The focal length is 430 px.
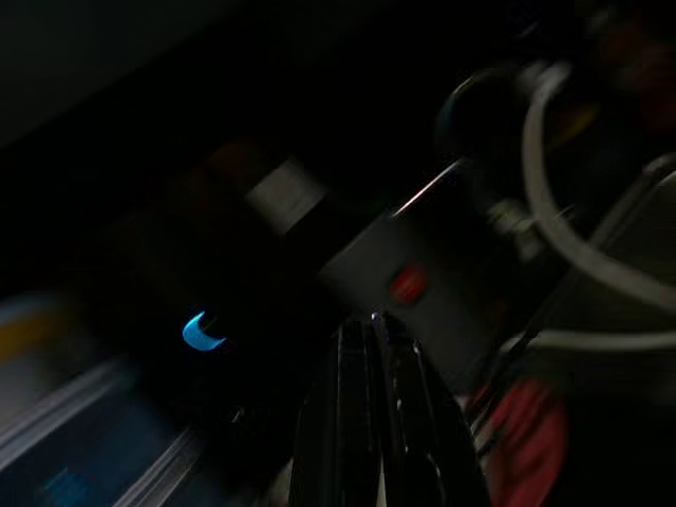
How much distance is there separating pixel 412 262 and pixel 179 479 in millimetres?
329

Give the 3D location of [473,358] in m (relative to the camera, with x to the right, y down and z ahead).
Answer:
(0.165, 0.129, 0.520)

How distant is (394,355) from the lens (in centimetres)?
8.4

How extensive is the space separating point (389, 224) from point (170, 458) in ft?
1.10

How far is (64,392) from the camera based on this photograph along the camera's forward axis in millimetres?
388

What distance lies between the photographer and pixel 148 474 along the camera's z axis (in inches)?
14.18

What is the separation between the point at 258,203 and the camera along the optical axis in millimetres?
642

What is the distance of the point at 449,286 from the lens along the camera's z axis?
53.5 cm

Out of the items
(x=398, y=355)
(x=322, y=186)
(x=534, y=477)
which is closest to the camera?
(x=398, y=355)

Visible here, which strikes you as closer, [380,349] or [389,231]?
[380,349]

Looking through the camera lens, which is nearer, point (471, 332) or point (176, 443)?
point (176, 443)

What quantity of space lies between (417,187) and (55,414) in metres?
0.44

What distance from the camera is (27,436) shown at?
0.35 metres

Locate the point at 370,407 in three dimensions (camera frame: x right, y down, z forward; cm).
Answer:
(0.5, 2.6, 7.3)

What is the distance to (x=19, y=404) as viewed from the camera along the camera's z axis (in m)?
0.37

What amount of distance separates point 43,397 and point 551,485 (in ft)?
1.41

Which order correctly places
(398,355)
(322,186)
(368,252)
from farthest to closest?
(322,186) > (368,252) > (398,355)

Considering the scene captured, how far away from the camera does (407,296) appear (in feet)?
1.67

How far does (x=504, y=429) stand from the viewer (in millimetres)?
409

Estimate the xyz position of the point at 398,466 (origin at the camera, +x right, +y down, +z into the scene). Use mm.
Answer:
(9, 32, 63)

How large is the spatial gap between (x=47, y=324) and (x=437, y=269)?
43.3 centimetres

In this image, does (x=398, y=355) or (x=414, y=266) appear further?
(x=414, y=266)

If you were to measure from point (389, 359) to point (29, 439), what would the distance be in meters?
0.40
